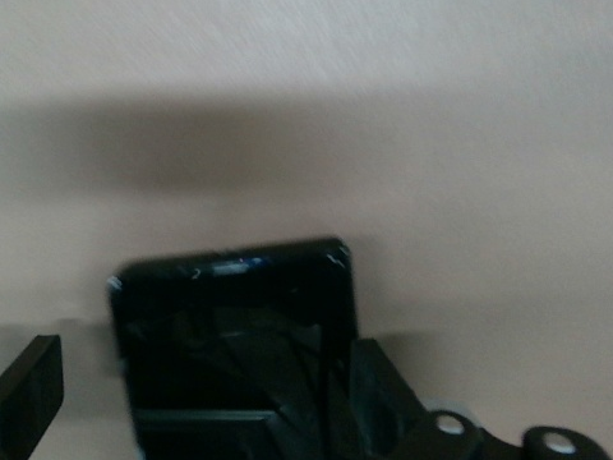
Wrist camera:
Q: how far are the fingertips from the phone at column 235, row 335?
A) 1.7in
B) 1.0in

B

